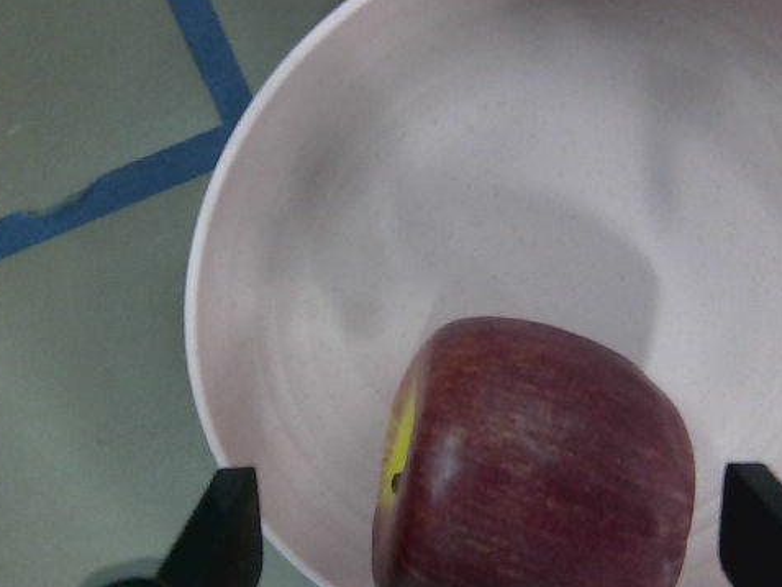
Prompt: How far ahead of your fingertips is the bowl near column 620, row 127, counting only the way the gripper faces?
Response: Approx. 6.0 centimeters.

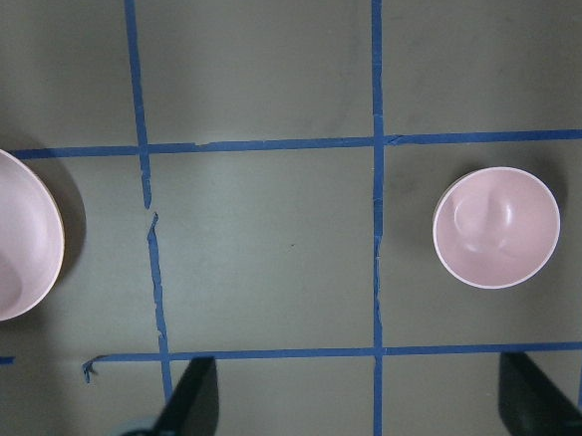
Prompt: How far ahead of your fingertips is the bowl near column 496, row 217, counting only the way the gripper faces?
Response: Approx. 33.3 centimeters.

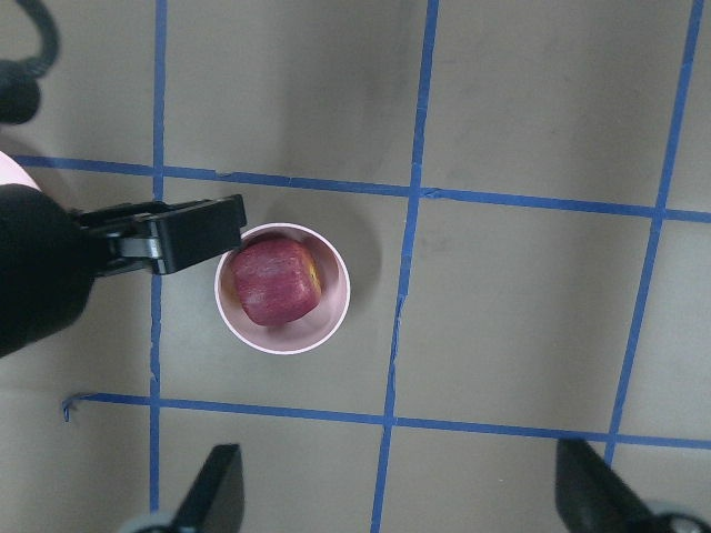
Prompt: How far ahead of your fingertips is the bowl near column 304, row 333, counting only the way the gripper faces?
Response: Approx. 32.2 centimeters.

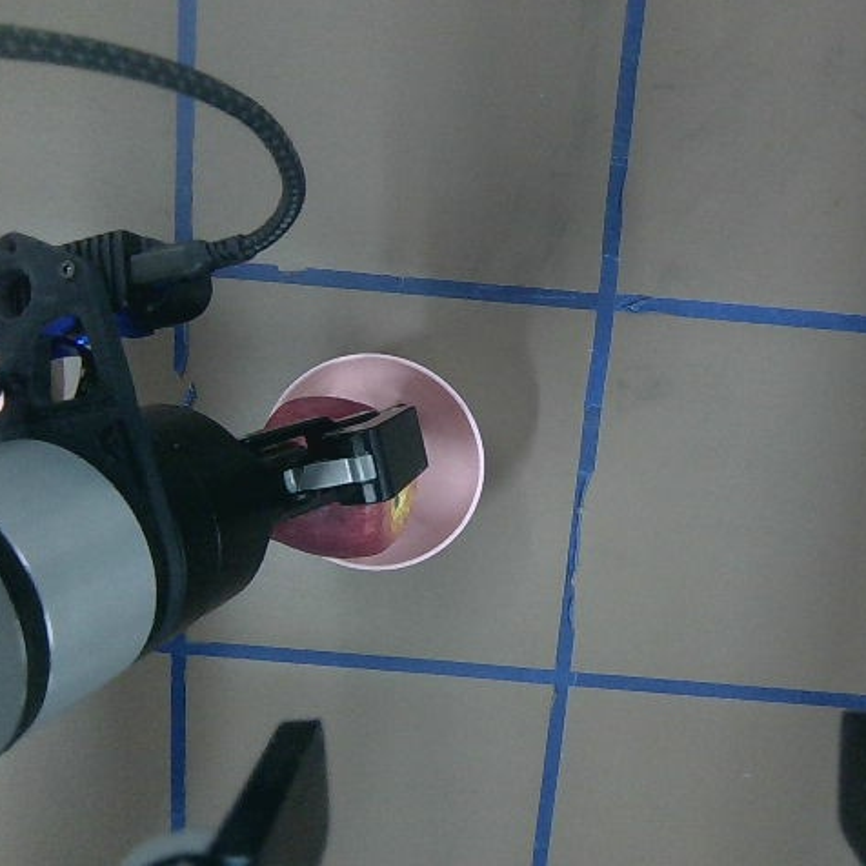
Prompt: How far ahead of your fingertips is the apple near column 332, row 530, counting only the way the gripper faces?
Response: Approx. 21.4 centimeters.

